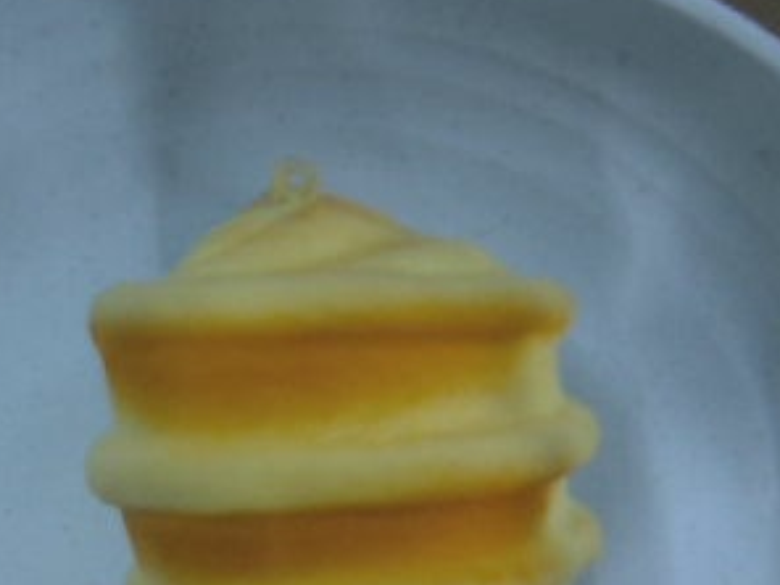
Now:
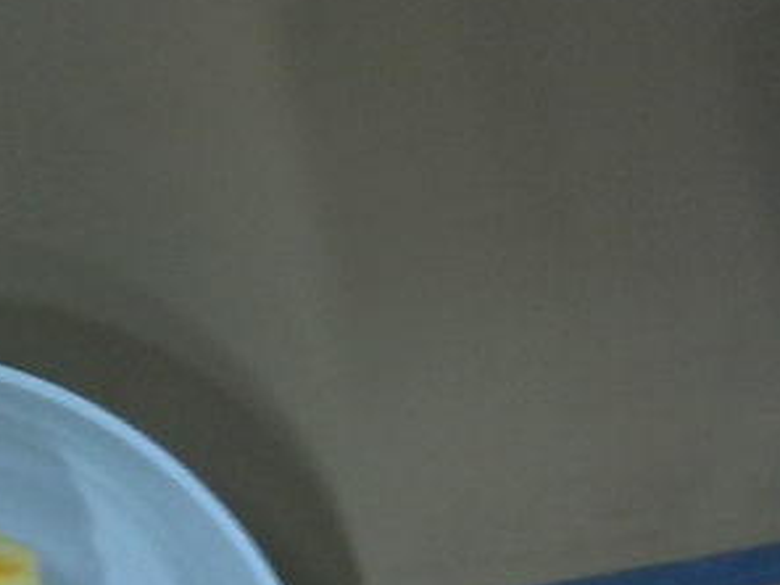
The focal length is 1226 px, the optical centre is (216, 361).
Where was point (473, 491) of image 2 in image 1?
out of view
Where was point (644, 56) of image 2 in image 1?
out of view
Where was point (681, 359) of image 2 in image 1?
out of view
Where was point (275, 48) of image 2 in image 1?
out of view
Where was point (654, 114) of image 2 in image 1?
out of view
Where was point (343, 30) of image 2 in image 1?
out of view
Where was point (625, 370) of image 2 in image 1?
out of view
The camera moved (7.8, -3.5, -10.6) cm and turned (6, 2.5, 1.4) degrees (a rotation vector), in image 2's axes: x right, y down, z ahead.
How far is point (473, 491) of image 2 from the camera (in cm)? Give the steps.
Match in image 1: out of view, so can't triangulate
Estimated depth ≈ 27.8 cm
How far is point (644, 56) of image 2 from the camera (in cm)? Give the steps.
Match in image 1: out of view, so can't triangulate
Estimated depth ≈ 26.2 cm
